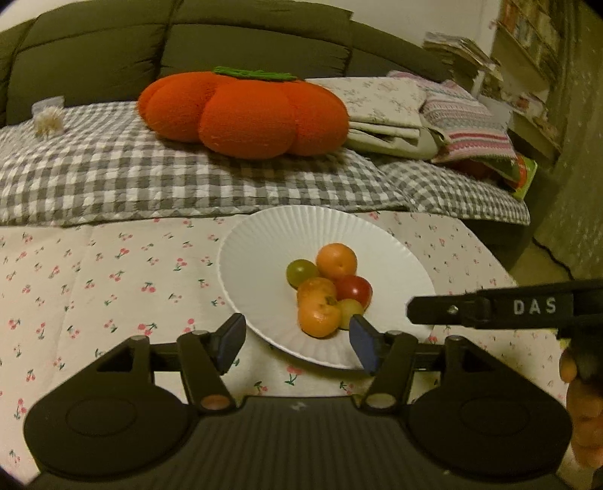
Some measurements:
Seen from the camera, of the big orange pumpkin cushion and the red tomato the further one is the big orange pumpkin cushion.
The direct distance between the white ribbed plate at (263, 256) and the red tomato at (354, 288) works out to 95 millimeters.
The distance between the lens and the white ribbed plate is 281 millimeters.
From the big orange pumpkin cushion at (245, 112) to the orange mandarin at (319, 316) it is 262 millimeters.
